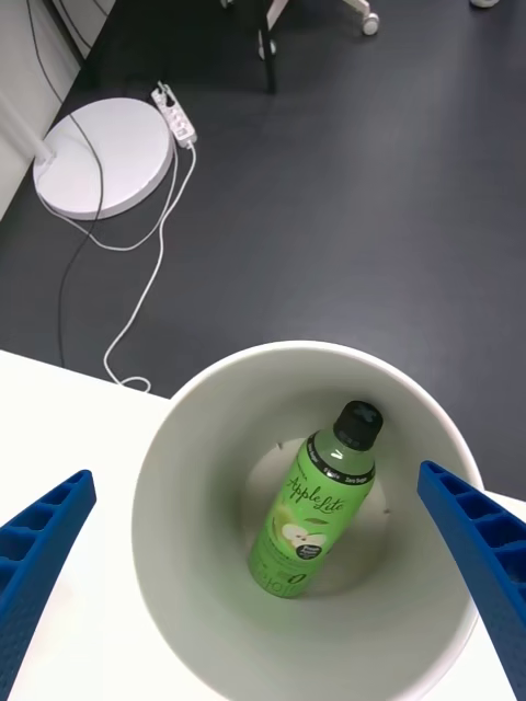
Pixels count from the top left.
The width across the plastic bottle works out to 6.0 centimetres.
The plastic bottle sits 32.4 centimetres from the camera.
